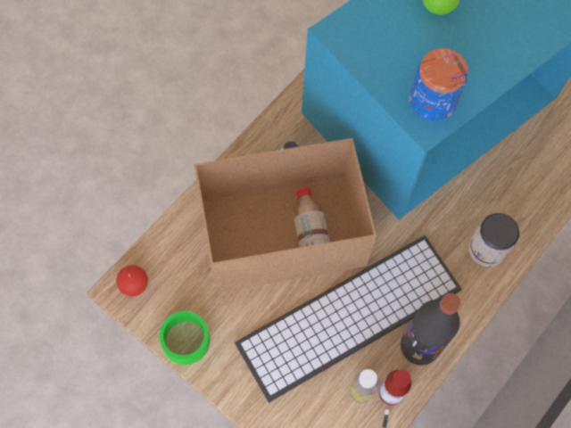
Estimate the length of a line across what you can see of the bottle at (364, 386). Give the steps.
Real size ≈ 4.3 cm
Endpoints: (352, 380), (375, 391)
Size in pixels = √((375 − 352)² + (391 − 380)²) = 25 px
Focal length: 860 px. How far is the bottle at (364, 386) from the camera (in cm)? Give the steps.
Distance = focal length × real size / size in pixels = 860 × 4.3 / 25 = 147.9 cm
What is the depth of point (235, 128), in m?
2.665
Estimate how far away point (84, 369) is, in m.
2.380
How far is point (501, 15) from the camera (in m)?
1.550
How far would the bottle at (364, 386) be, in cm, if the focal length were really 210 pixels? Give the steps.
Distance = focal length × real size / size in pixels = 210 × 4.3 / 25 = 36.1 cm
